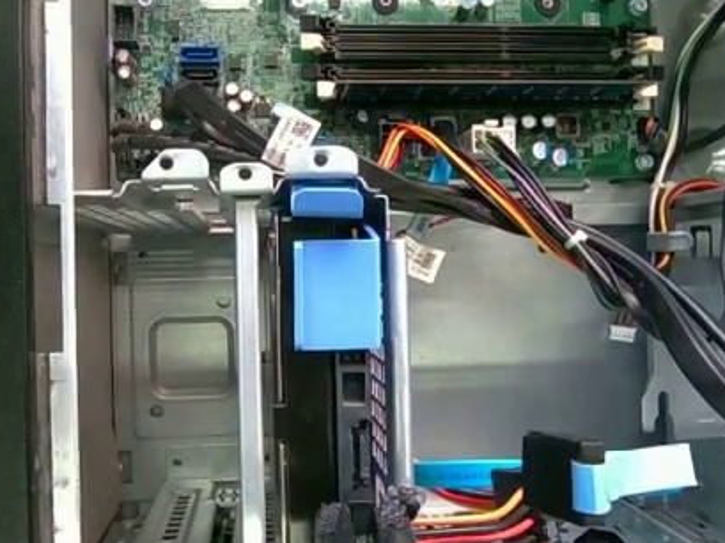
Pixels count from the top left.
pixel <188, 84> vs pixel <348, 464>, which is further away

Pixel <188, 84>

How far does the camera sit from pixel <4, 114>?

140 mm

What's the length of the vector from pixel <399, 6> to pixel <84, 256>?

175 mm

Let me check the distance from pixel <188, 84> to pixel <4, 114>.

121 mm

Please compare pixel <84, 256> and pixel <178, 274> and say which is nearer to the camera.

Pixel <84, 256>

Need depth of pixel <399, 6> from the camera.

313 mm

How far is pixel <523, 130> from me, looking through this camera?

318 mm

